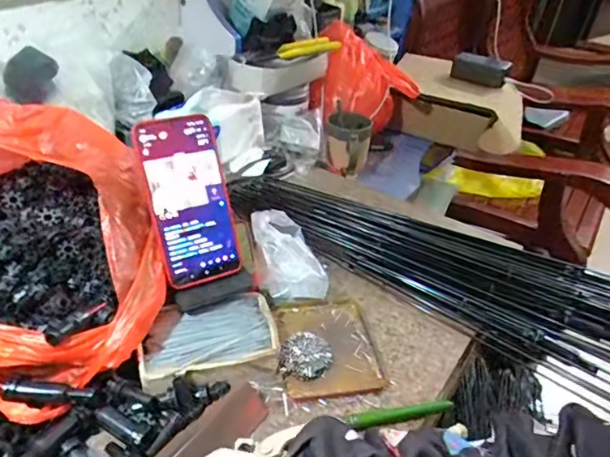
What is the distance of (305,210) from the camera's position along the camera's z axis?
664 millimetres

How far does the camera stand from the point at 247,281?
0.52m

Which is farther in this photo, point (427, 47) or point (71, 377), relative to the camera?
point (427, 47)

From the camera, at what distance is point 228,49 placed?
0.83m

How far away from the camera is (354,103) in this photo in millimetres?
950

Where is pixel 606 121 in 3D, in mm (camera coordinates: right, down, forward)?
(1307, -466, 2074)

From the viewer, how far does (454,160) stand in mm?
1384

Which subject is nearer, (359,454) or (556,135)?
(359,454)

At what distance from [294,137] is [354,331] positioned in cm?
40.3

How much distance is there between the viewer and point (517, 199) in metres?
1.69

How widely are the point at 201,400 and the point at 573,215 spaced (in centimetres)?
142.7

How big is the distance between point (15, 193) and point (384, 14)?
1011 mm

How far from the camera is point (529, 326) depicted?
53.1 centimetres

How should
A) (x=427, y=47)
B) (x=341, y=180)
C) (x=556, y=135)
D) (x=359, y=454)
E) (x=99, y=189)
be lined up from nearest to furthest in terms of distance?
(x=359, y=454) < (x=99, y=189) < (x=341, y=180) < (x=427, y=47) < (x=556, y=135)

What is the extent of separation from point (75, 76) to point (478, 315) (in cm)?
59.2

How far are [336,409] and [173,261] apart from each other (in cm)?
20.9

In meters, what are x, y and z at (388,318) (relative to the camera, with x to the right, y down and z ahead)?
(0.095, 0.103, 0.545)

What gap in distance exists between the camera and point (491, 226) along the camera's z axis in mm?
1593

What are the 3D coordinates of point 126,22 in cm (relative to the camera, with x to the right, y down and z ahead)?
(-29.1, -33.5, 77.7)

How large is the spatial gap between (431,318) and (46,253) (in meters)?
0.41

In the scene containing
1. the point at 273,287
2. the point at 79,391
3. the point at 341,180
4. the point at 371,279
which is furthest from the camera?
the point at 341,180

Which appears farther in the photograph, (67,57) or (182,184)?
(67,57)

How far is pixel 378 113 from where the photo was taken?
94.8cm
